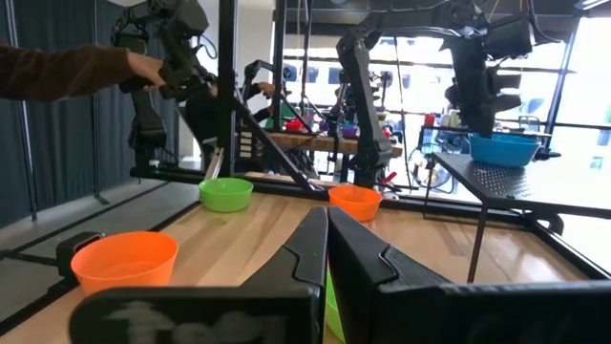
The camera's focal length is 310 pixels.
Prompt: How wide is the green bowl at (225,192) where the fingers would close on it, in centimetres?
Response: About 10.6 centimetres, judging by the image.

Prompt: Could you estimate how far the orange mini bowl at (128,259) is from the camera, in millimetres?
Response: The depth is 427 millimetres.

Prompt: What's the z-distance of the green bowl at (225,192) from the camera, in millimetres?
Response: Looks like 713 millimetres.

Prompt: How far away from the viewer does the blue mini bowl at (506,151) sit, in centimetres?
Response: About 55.4 centimetres.

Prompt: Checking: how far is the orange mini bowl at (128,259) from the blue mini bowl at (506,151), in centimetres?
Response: Straight line: 64.1 centimetres.

